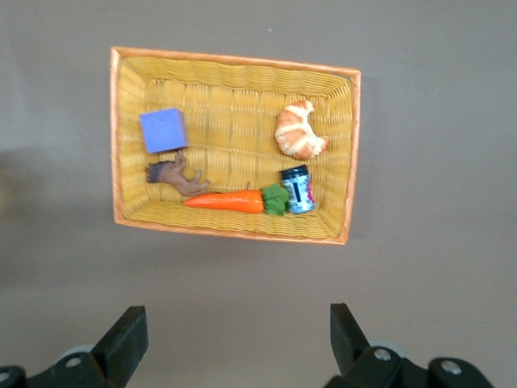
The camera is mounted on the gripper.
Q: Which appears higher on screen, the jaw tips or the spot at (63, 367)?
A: The jaw tips.
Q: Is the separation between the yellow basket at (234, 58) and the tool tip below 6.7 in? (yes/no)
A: No.
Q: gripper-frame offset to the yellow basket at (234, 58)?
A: Left by 1.0 in, up by 9.0 in, forward by 13.2 in.
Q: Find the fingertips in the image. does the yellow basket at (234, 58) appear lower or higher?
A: Higher.
